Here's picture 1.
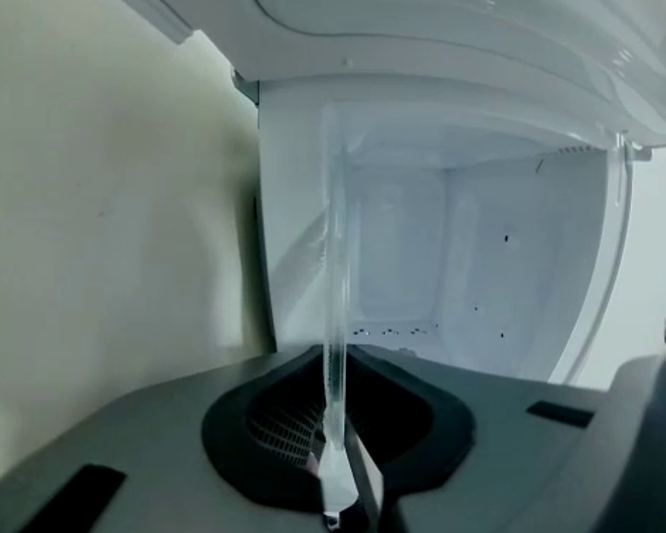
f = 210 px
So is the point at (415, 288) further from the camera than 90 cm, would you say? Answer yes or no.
no
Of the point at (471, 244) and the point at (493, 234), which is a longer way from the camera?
the point at (471, 244)
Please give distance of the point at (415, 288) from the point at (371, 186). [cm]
20 cm
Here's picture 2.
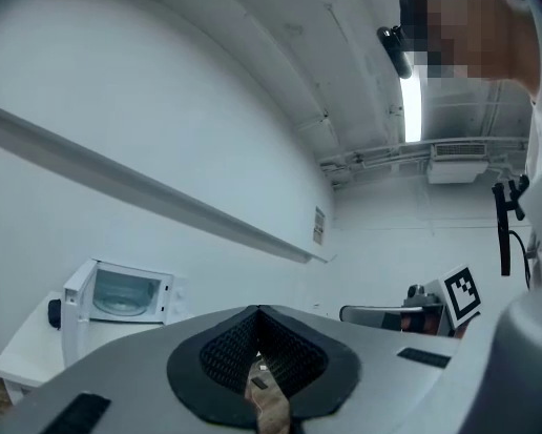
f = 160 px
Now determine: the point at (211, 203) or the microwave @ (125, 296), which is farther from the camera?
the point at (211, 203)
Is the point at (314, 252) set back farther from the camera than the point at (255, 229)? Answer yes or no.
yes
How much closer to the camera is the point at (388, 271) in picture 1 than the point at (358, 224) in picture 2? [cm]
238 cm
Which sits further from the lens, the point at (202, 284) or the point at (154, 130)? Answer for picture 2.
the point at (202, 284)
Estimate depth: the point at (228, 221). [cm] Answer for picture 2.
131 cm
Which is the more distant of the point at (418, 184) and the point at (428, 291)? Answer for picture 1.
the point at (428, 291)
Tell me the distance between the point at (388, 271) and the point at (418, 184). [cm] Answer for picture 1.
16 cm
